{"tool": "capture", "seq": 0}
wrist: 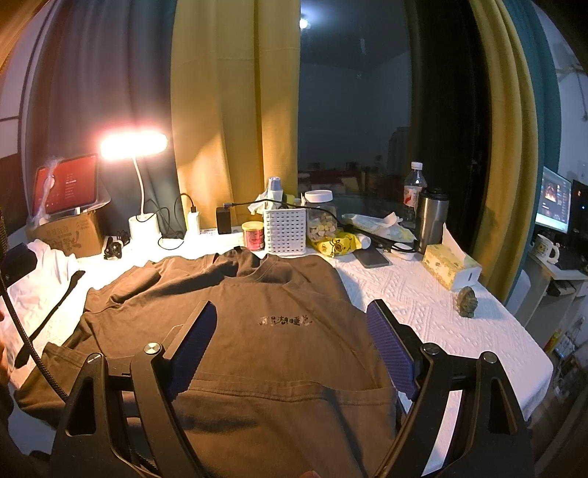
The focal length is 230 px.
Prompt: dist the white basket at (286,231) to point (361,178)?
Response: 49.8cm

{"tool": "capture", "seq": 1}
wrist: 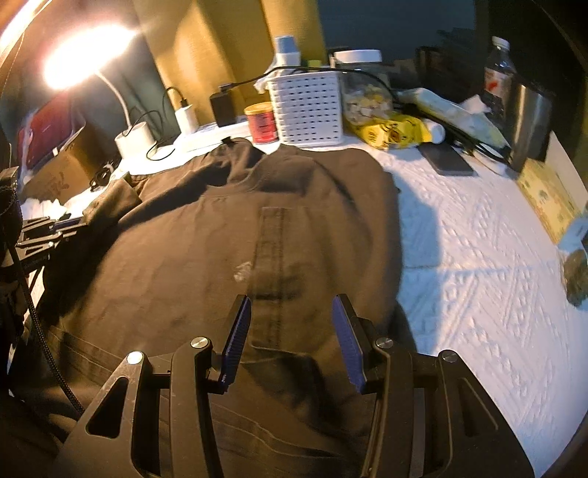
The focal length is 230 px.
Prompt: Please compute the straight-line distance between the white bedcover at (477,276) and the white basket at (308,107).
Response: 28.2cm

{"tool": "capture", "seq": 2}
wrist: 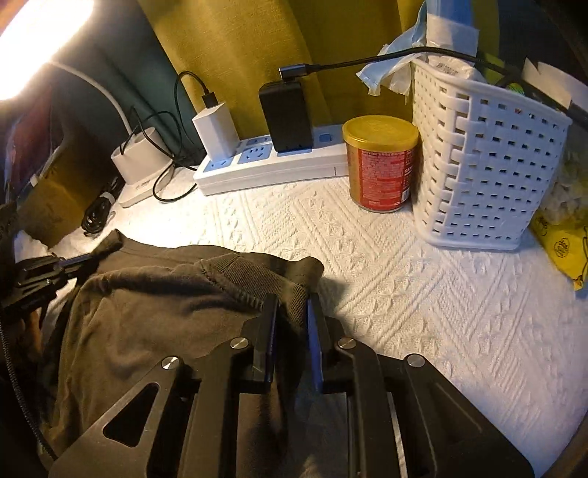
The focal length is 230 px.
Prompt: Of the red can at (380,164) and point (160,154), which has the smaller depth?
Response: The red can at (380,164)

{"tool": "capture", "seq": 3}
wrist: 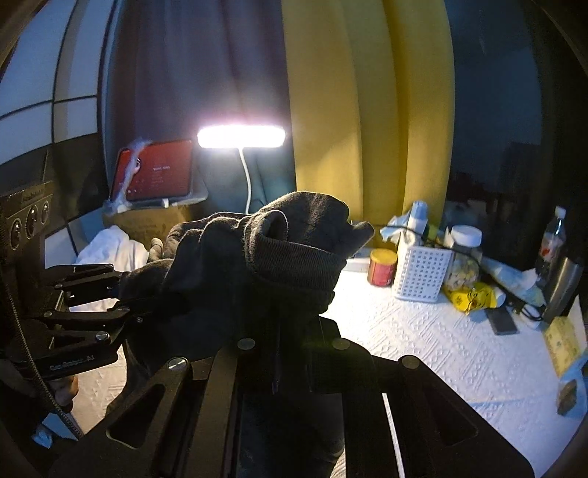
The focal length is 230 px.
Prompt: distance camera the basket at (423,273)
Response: 35.1cm

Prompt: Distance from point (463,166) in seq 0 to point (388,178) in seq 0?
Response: 36.4cm

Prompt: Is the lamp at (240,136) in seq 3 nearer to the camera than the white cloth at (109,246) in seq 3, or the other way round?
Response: The lamp

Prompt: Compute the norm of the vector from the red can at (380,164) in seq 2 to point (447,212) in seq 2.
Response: 5.4cm

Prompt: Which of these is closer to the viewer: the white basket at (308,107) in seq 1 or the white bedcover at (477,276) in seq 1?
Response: The white bedcover

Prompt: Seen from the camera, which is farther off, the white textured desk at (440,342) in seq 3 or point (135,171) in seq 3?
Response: Point (135,171) in seq 3

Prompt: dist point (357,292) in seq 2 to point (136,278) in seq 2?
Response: 15.8cm

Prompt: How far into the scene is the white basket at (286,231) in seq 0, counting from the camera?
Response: 51.2cm

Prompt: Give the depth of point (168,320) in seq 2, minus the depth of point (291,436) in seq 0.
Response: -3.5cm

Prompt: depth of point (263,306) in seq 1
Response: 16.3cm

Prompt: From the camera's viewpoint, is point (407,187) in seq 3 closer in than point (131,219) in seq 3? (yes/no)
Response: Yes

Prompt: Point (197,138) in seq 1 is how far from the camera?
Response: 37.2cm

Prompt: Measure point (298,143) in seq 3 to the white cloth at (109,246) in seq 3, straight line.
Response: 50.2cm

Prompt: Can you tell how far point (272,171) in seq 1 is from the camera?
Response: 24.3cm

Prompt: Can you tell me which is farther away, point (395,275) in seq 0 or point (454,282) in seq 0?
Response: Point (395,275) in seq 0

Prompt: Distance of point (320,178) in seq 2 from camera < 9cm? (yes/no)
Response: No

